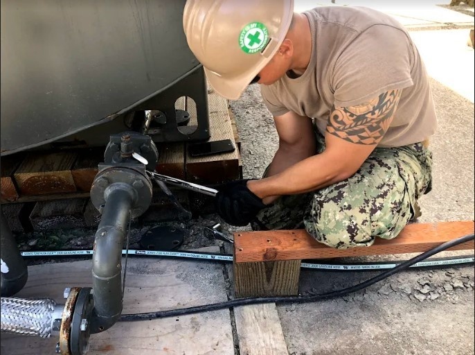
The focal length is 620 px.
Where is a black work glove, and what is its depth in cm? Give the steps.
Pixel: (237, 203)
Opposite edges: (218, 189), (255, 215)
Apparent size = √((255 - 218)² + (215 - 189)²) = 45 px
Actual size ≈ 14.1 cm
Distance = focal length × actual size / apparent size = 620 × 14.1 / 45 = 194.3 cm
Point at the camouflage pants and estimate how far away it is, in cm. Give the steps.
Pixel: (358, 200)
Opposite edges: (253, 229), (430, 173)
Apparent size = √((430 - 253)² + (229 - 173)²) = 186 px
Actual size ≈ 54.1 cm
Distance = focal length × actual size / apparent size = 620 × 54.1 / 186 = 180.3 cm
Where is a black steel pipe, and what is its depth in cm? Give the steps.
Pixel: (110, 257)
Opposite edges: (99, 332), (118, 184)
Apparent size = √((118 - 99)² + (332 - 184)²) = 149 px
Actual size ≈ 38.0 cm
Distance = focal length × actual size / apparent size = 620 × 38.0 / 149 = 158.1 cm
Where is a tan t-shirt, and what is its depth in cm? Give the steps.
Pixel: (359, 73)
Opposite edges: (260, 86), (431, 93)
Apparent size = √((431 - 260)² + (93 - 86)²) = 171 px
Actual size ≈ 47.3 cm
Distance = focal length × actual size / apparent size = 620 × 47.3 / 171 = 171.5 cm
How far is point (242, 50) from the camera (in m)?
1.601
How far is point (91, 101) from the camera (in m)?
1.559
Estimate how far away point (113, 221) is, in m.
1.573
